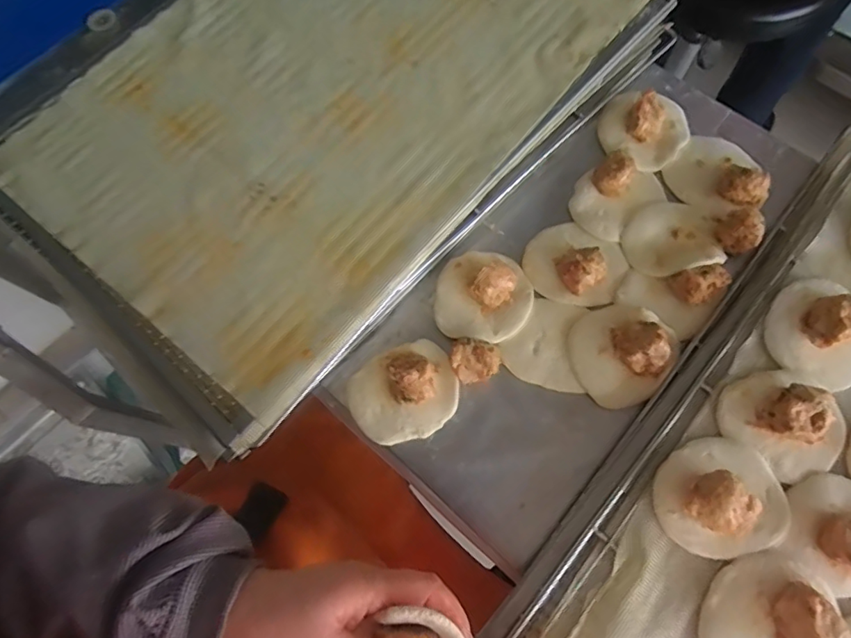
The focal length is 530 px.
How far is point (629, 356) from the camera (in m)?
0.440
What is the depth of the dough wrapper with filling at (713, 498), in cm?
39.0
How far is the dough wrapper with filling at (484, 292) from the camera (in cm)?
47.6
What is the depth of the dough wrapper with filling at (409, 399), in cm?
45.7
